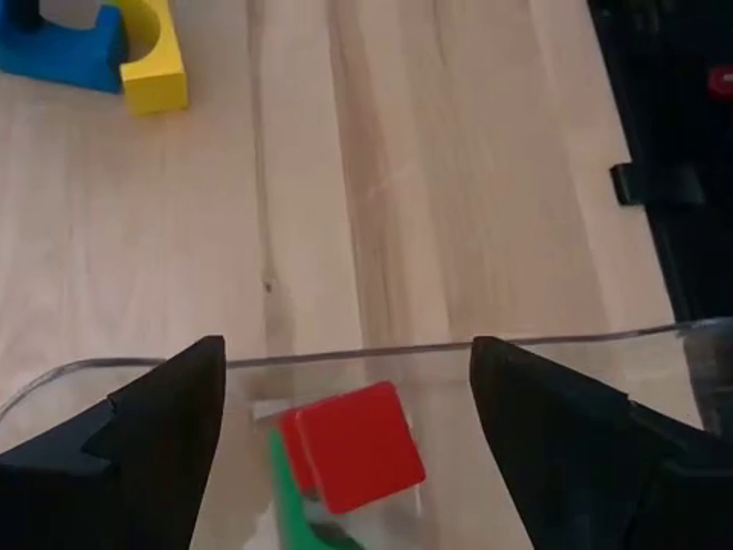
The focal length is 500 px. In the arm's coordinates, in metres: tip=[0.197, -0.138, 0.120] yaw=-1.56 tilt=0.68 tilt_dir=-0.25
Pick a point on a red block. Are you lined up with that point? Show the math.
Red block: at (356, 448)
Going straight down, the gripper lands at: (265, 402)
Error right in the picture ≈ 0.021 m
Error up in the picture ≈ -0.018 m
Picture right, in the arm's axes = (cos(yaw), sin(yaw)) = (cos(-1.56), sin(-1.56)) = (0.011, -1.000)
Picture up, in the arm's axes = (-sin(yaw), cos(yaw)) = (1.000, 0.011)
Move = error right × picture right + error up × picture up = 0.021 × (0.011, -1.000) + (-0.018) × (1.000, 0.011) = (-0.018, -0.021) m
Target = tip + move = (0.197, -0.138) + (-0.018, -0.021) = (0.179, -0.159) m
Distance to move = √((-0.018)² + (-0.021)²) = 0.028 m
Lined up (within 0.02 m)? 0.028 ≥ 0.02, so no
